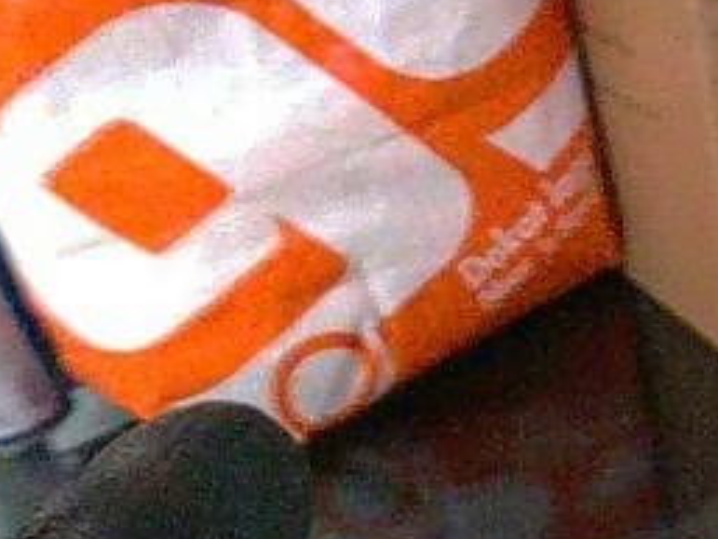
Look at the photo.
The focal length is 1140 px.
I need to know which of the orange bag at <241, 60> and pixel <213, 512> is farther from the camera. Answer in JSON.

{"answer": "orange bag at <241, 60>"}

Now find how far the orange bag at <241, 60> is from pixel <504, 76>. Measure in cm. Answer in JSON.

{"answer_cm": 12.7}

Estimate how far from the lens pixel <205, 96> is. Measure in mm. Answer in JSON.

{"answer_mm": 524}

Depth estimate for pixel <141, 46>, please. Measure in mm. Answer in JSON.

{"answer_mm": 515}

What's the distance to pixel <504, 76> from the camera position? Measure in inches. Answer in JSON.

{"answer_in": 22.2}

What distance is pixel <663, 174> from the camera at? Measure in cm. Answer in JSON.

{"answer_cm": 55.5}

